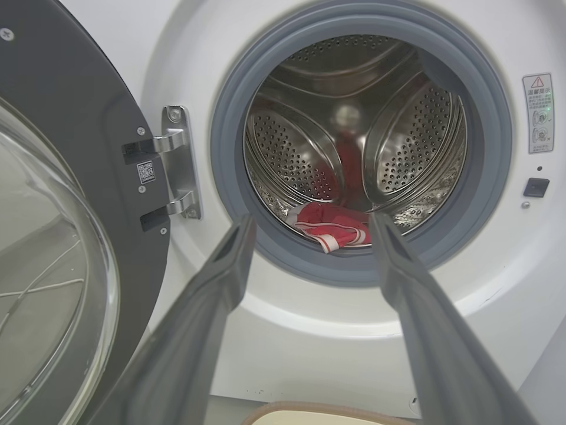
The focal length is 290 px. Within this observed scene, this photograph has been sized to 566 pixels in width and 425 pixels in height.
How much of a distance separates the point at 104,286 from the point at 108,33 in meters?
0.246

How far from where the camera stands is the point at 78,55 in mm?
235

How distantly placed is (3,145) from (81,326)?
0.151 meters

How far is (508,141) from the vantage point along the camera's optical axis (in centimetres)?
27.7

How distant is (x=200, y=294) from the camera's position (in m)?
0.080

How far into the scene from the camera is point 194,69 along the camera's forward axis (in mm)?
315

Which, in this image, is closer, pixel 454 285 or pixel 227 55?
pixel 227 55

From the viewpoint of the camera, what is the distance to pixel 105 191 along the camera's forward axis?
27.7 cm

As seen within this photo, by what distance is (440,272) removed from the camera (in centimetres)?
36.8

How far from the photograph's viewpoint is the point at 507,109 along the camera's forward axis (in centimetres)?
26.3

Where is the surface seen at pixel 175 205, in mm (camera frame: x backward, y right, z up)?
(-356, -125, 8)

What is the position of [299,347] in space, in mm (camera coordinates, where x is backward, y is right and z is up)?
(-458, 26, -212)

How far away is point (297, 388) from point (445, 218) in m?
0.387

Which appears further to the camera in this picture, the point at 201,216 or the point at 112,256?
the point at 201,216

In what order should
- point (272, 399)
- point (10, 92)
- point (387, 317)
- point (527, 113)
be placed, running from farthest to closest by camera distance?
point (272, 399) > point (387, 317) > point (527, 113) > point (10, 92)

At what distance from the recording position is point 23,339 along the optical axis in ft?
0.864

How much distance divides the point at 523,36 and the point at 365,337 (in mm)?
411

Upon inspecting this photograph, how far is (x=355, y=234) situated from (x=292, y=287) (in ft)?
0.440

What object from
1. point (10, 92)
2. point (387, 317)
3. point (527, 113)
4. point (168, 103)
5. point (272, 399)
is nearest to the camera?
point (10, 92)

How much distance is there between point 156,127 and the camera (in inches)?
13.53

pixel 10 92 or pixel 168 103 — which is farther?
pixel 168 103

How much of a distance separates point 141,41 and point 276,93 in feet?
1.367

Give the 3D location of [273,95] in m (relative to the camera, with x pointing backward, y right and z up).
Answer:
(-0.679, -0.021, 0.274)
